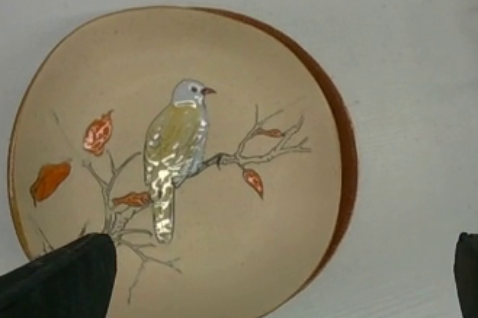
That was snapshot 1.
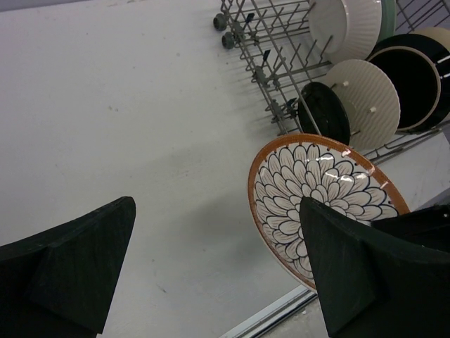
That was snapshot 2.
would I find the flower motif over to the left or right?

right

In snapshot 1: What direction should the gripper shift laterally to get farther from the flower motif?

right

